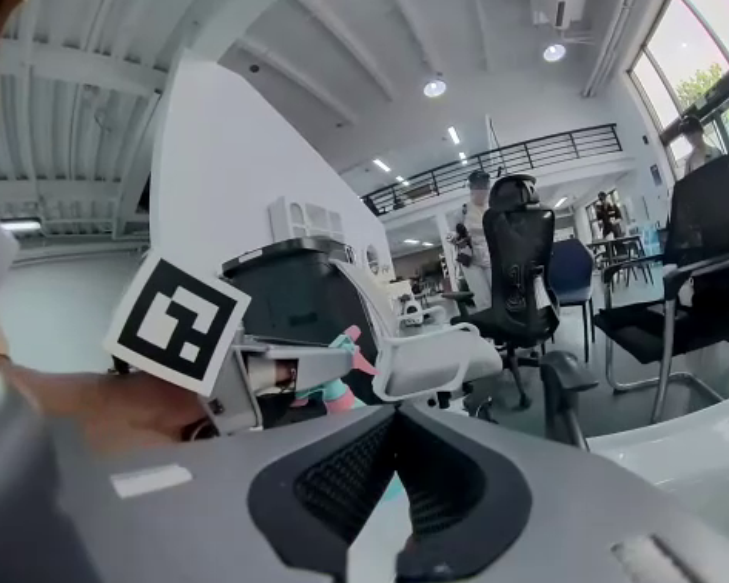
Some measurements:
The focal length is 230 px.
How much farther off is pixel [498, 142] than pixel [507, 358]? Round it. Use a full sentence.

The depth gap between pixel [507, 358] and the farther pixel [498, 142] is 333 cm.

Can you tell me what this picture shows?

It is a wide, distorted view from a gripper in a bright, high-ceilinged indoor space with office chairs, a black-and-white square marker, a pink and teal object, and a few people in the background.

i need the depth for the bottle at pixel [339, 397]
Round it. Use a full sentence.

The image puts the bottle at pixel [339, 397] at a depth of 25 cm.

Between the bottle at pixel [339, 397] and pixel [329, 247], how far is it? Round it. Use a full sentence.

A string stretched from pixel [329, 247] to the bottle at pixel [339, 397] would measure 83 cm.

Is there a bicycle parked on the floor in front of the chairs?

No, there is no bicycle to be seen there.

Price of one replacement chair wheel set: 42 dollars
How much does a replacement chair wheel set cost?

42 dollars

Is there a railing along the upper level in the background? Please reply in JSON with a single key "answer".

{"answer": "yes"}

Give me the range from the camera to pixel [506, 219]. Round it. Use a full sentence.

Measured from the camera, pixel [506, 219] is 88 cm away.

